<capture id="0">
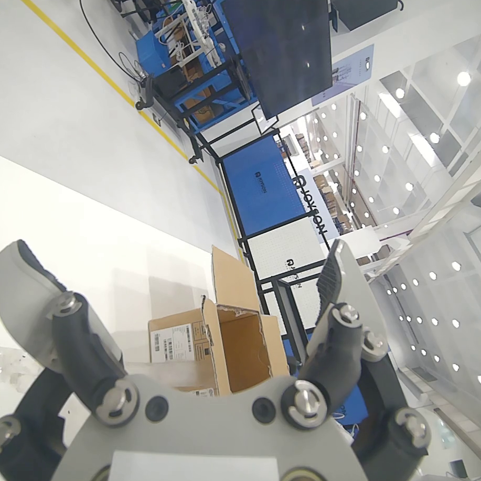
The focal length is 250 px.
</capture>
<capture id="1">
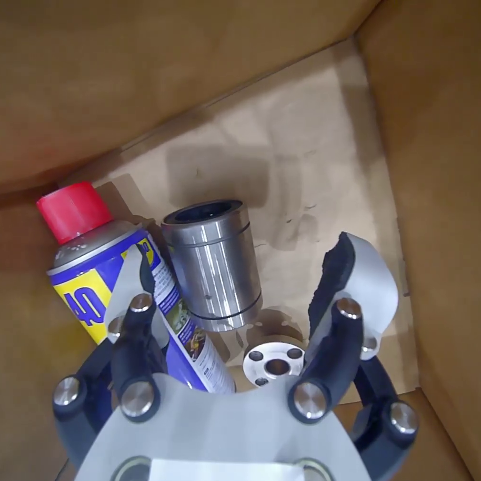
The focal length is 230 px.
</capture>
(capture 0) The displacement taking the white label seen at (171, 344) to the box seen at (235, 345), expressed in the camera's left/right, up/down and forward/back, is 0.14 meters right, 0.11 meters down and 0.24 meters forward.
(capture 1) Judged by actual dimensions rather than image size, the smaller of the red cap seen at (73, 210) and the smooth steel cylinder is the red cap.
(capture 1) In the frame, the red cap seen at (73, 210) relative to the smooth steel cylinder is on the left.
